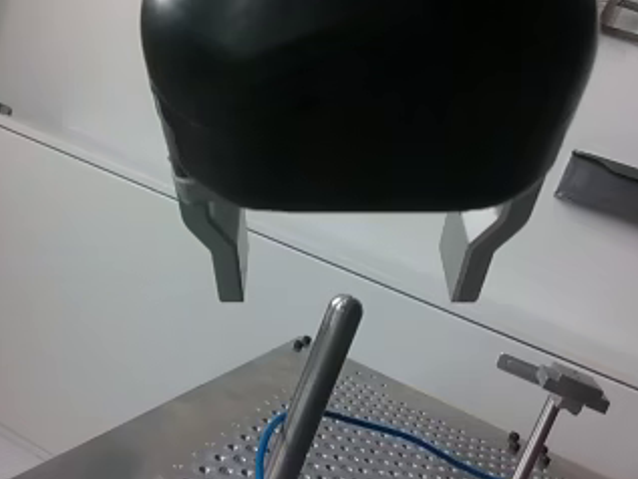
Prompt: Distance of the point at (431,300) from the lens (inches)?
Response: Approximately 43.2 inches.

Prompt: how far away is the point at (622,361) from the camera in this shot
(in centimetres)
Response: I'd estimate 113.3 centimetres.

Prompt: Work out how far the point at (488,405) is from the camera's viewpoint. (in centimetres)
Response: About 106.7 centimetres from the camera.

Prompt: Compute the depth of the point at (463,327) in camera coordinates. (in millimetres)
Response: The point at (463,327) sits about 1078 millimetres away.

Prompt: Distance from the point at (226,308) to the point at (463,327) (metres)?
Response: Straight line: 0.474 metres.

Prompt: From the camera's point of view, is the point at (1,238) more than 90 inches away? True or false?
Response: false

